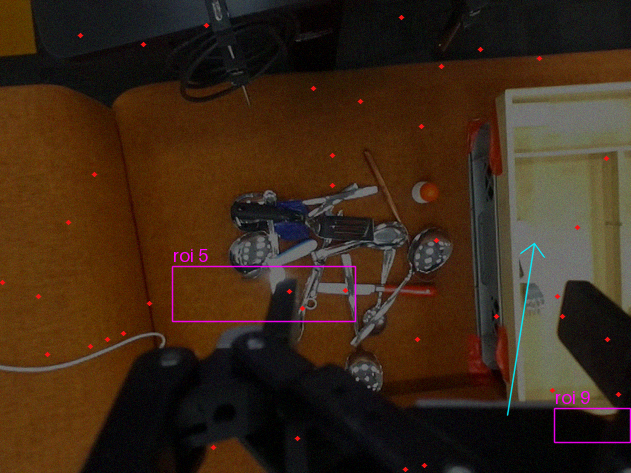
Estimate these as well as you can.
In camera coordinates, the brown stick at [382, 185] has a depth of 76 cm.
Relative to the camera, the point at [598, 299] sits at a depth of 14 cm.
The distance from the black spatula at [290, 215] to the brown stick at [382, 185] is 15 cm.
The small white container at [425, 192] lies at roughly 72 cm from the camera.
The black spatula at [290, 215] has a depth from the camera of 74 cm.
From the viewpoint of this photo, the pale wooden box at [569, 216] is 65 cm away.
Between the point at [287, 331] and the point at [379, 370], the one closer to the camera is the point at [287, 331].
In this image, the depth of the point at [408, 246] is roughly 78 cm.
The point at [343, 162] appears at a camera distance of 77 cm.
